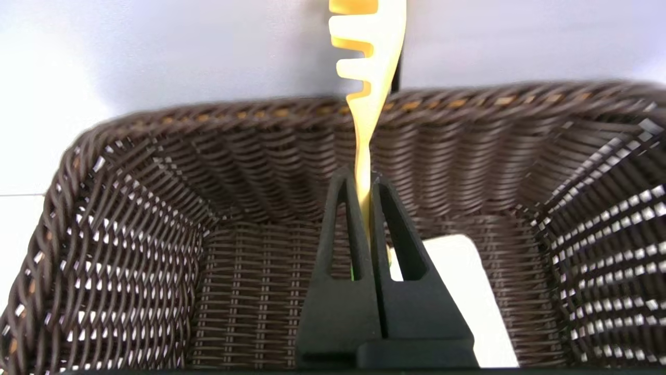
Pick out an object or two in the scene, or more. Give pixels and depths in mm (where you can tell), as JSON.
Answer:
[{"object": "dark basket", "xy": [260, 292], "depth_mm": 228}, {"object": "yellow pasta fork", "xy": [372, 98]}]

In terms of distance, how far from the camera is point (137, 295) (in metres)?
0.193

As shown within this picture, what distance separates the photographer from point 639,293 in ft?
0.505

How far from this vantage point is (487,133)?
0.167 meters

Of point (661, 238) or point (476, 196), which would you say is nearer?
point (661, 238)

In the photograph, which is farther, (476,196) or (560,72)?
(476,196)

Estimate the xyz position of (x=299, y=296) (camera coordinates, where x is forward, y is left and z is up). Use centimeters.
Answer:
(22.4, 2.2, -7.1)

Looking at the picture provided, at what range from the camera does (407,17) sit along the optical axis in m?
0.129

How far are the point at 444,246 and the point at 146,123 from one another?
0.178 meters

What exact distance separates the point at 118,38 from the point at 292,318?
0.586ft

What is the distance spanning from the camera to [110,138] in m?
0.175

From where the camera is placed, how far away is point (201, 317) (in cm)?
22.5

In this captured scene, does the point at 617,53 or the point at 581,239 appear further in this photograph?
the point at 581,239

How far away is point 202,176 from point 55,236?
77 millimetres

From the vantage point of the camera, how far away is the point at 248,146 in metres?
0.181

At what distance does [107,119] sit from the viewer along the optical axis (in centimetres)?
19.2

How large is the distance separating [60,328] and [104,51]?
0.127 m

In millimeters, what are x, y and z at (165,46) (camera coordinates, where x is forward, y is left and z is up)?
(143, 72, 62)
